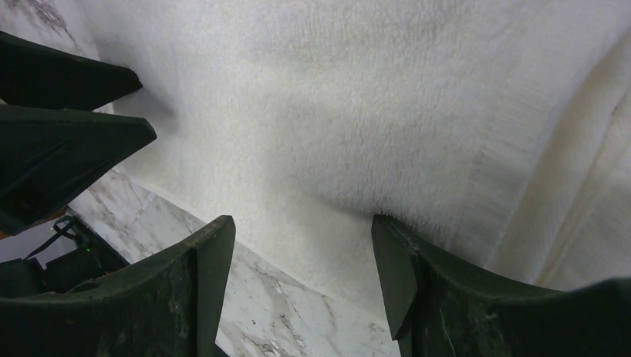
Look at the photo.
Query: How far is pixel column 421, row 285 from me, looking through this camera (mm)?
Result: 86mm
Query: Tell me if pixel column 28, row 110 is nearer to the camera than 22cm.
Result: Yep
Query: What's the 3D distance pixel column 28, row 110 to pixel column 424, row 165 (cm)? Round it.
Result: 18cm
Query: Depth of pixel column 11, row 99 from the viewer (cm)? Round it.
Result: 21cm
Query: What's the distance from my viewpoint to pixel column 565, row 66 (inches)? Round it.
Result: 3in
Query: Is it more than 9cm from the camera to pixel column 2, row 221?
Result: Yep
